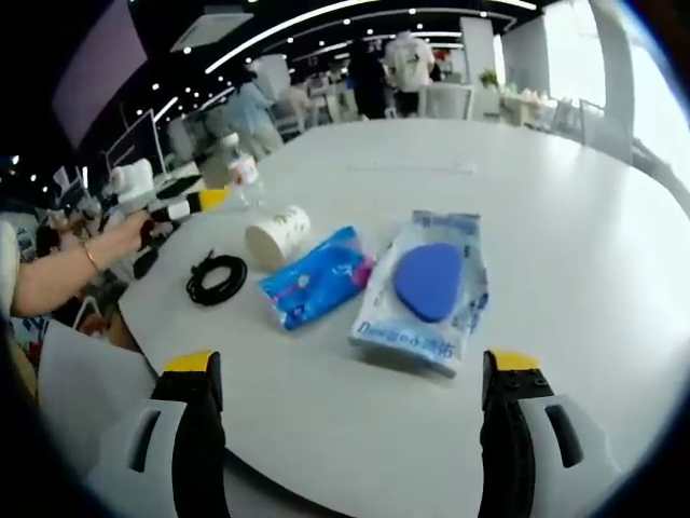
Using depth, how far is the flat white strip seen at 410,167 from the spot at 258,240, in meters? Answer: 0.363 meters.
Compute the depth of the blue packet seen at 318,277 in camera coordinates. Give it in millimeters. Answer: 254 millimeters.
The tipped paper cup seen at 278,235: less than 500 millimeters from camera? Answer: Yes.
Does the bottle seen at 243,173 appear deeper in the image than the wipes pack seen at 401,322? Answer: Yes.
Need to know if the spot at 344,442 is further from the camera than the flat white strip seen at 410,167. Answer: No.
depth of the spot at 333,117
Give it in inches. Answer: 127.0 inches.
